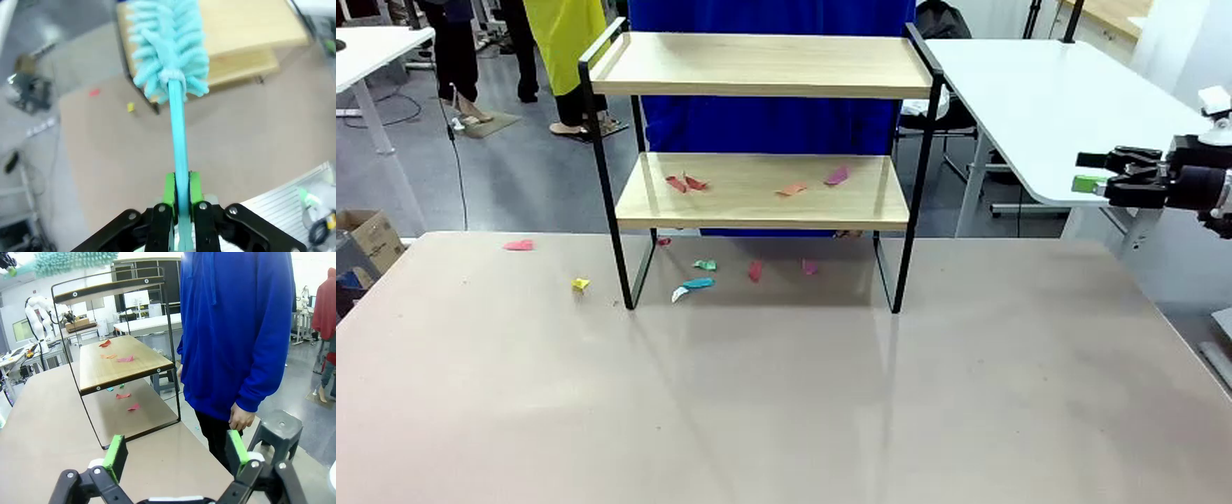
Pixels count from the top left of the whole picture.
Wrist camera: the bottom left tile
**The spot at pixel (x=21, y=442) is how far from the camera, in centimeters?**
43.1cm

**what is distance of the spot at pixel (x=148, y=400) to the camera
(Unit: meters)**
0.590m

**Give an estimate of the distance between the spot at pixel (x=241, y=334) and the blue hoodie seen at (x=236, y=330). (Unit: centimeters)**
1.4cm

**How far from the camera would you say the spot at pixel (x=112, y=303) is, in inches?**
243.3in

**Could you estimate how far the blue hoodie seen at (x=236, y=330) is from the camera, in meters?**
0.440m

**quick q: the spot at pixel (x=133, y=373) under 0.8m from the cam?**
Yes

